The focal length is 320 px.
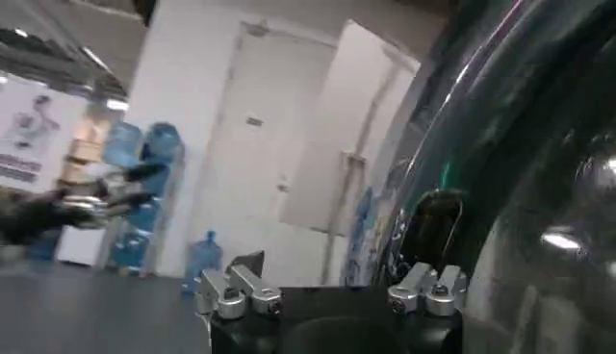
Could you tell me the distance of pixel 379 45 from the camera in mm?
1406

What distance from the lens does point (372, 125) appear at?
150.7 cm

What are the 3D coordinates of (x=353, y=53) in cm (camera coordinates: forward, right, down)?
(138.9, 18.3, -56.8)

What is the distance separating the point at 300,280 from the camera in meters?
3.569

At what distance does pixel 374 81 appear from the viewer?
1448 mm

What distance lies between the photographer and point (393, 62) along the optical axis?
4.763 feet

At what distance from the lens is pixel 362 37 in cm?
137.5

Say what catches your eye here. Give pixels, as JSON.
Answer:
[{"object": "dryer door", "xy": [520, 172]}]

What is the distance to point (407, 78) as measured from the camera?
149.8 cm

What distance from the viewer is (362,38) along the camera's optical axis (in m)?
1.377
